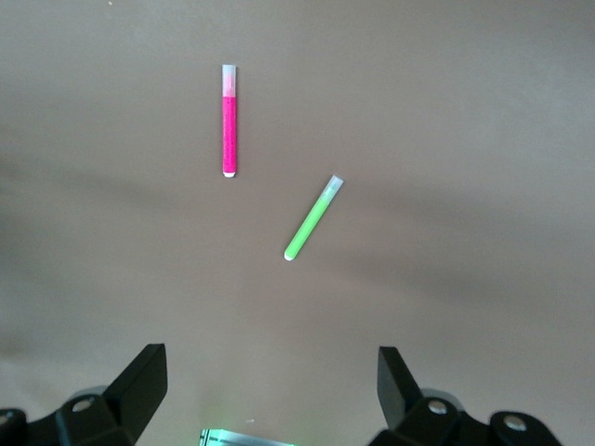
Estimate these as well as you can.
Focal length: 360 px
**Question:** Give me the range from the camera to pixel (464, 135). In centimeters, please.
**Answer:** It's roughly 44.1 centimeters from the lens.

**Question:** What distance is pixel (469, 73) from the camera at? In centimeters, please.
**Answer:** Its depth is about 41.7 centimeters.

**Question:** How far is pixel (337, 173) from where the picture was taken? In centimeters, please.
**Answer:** Looks like 46.3 centimeters.

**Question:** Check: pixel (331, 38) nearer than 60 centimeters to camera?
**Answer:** yes

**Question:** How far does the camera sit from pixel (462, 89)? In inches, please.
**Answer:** Close to 16.7 inches.

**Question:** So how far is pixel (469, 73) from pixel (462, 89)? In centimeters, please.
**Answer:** 1.8 centimeters

